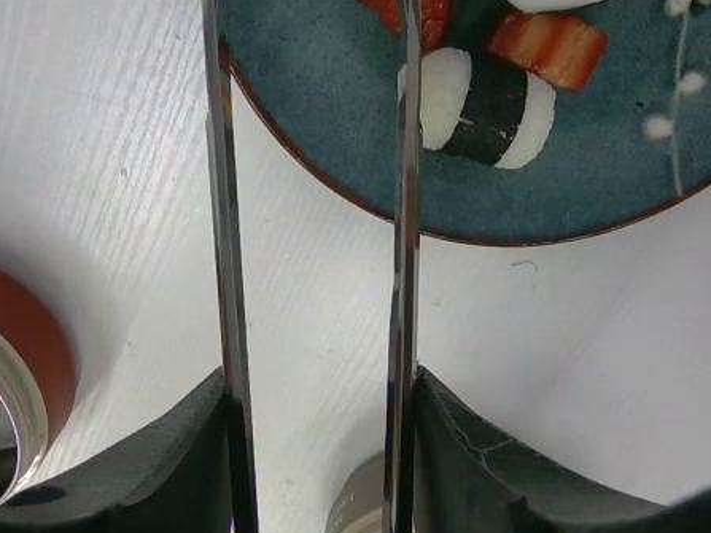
Query: If this photo were printed and then turned round through a half circle, which side would the blue plate near (x=635, y=145) be on, right or left?
Result: Left.
Query: To centre the blue plate near (x=635, y=145) in the photo, should the blue plate near (x=635, y=145) be slid right or left, as seen from the camera?
Result: Left.
